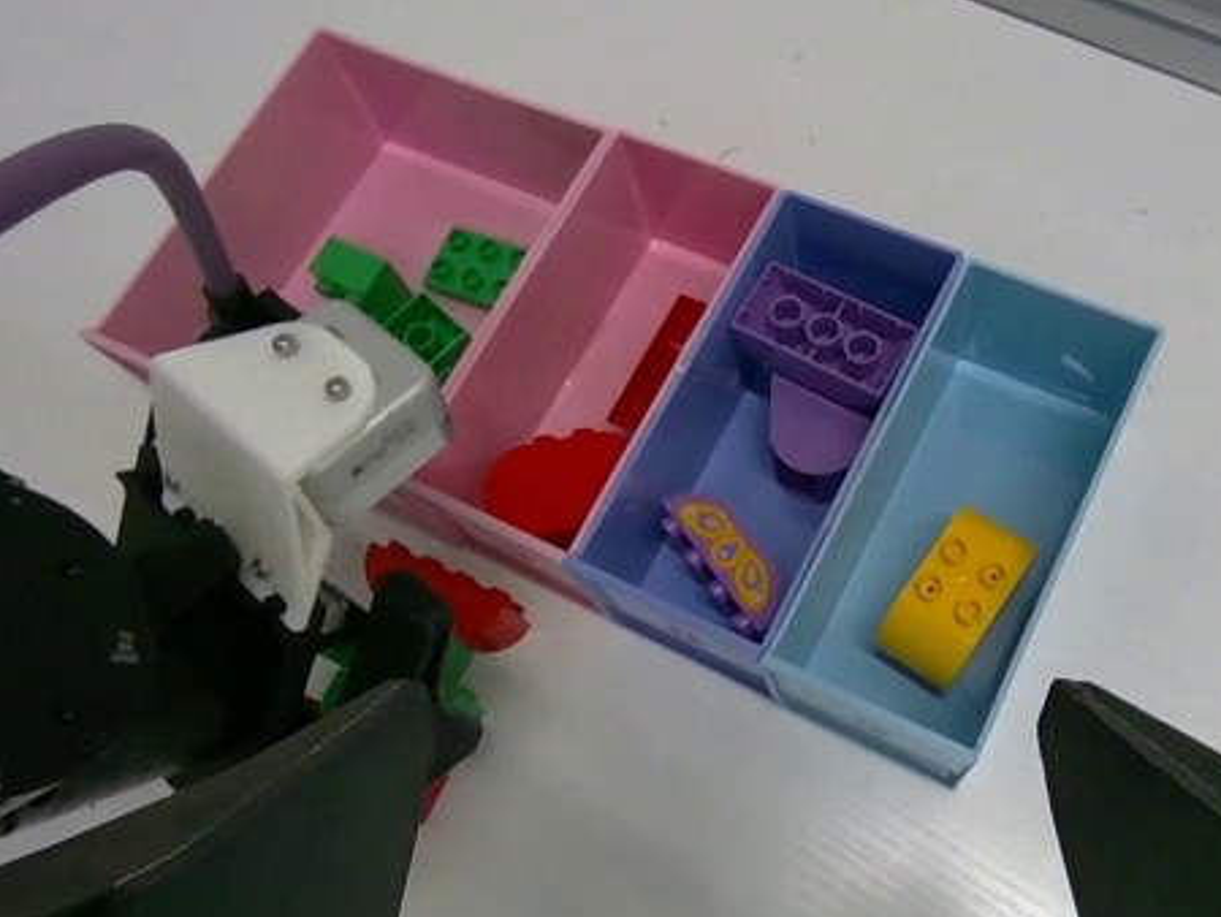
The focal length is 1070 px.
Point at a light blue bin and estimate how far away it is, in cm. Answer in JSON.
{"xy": [1002, 421], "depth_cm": 43.3}
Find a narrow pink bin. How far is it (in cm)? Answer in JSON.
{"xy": [655, 231], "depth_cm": 47.2}
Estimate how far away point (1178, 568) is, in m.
0.410
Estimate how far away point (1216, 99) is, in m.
0.479
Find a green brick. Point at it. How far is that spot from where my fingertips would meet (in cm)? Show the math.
Where the fingertips would meet: pixel (734, 705), depth ≈ 14.9 cm
Green brick: pixel (473, 267), depth ≈ 46.9 cm
Forward = object depth − fingertip depth = 46.9 − 14.9 = 32.0 cm
Right of the fingertips ≈ -12.1 cm
Down from the fingertips ≈ -14.6 cm
Distance = √(forward² + right² + down²) = √(32.0² + (-12.1)² + (-14.6)²) = 37.2 cm
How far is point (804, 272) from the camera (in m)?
0.437
